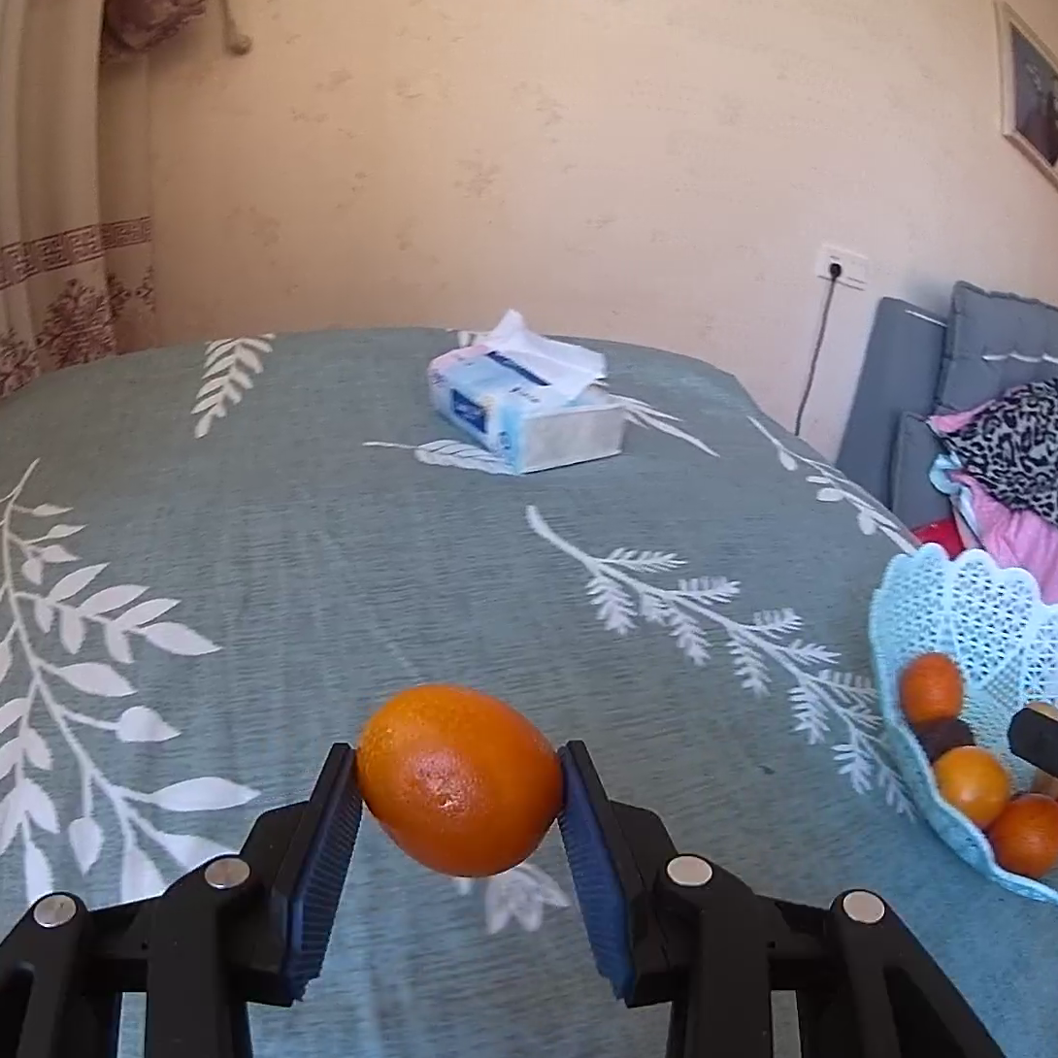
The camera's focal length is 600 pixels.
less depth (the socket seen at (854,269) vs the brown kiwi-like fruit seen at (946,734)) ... The brown kiwi-like fruit
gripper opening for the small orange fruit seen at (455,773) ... 4.0 centimeters
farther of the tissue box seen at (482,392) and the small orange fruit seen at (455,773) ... The tissue box
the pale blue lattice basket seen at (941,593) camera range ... 25.5 centimeters
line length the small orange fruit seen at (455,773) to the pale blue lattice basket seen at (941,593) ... 31.3 centimeters
